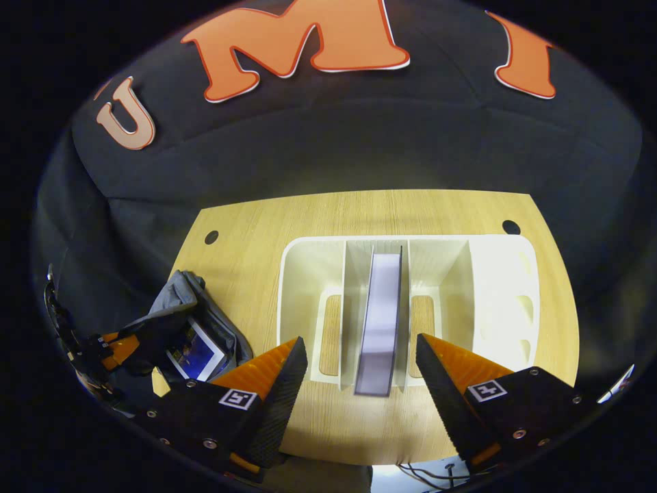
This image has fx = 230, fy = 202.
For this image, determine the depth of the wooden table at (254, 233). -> Estimated at 23.3 in.
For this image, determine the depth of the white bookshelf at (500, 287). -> Estimated at 8.1 in.
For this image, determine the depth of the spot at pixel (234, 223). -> Estimated at 25.4 in.
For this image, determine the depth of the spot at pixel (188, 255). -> Estimated at 24.8 in.
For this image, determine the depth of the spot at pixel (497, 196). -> Estimated at 18.7 in.
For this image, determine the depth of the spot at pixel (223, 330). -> Estimated at 16.8 in.
